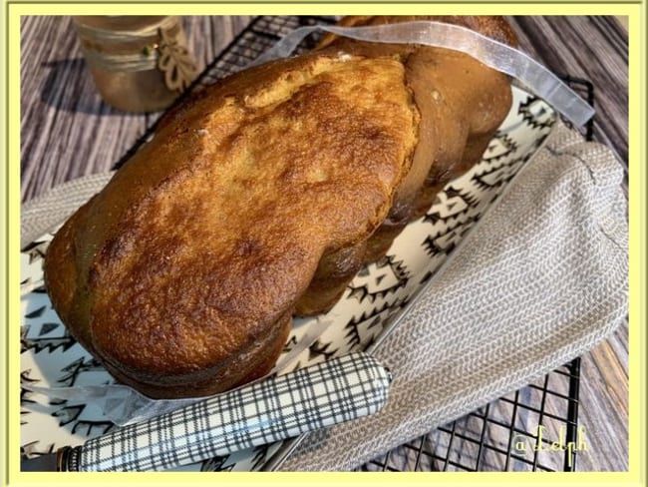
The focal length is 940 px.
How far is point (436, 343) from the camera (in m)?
0.501
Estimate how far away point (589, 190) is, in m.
0.551
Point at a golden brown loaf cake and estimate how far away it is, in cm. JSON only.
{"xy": [264, 207], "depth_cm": 43.3}
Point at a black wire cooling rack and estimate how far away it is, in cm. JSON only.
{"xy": [489, 427], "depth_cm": 50.1}
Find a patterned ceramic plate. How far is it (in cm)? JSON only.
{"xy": [308, 335], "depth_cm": 49.2}
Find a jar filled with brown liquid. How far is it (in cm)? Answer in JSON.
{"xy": [137, 59], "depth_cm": 63.4}
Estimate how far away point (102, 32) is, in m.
0.614
